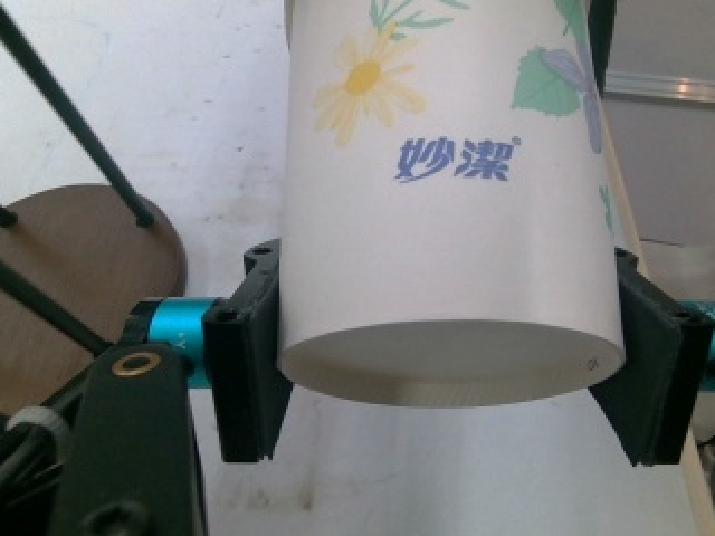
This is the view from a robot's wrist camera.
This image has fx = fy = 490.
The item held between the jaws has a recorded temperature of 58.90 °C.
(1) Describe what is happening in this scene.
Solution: Two black gripper jaws are holding a white paper cup with its base toward the camera. The cup is printed with a yellow flower, green leaves and blue Chinese characters. Behind it are a pale, slightly marked surface and a round brown wooden piece with dark rods.
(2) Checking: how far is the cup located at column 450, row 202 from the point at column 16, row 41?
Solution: 6.1 inches
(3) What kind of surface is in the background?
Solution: The background is a pale, whitish surface with some smudges and marks.
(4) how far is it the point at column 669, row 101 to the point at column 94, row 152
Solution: 49.3 inches
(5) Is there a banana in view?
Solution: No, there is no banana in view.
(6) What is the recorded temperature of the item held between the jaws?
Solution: Its recorded temperature is 58.90 °C.
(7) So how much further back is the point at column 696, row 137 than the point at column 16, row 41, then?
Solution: 34.0 inches
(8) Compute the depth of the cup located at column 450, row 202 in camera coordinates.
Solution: 2.2 inches
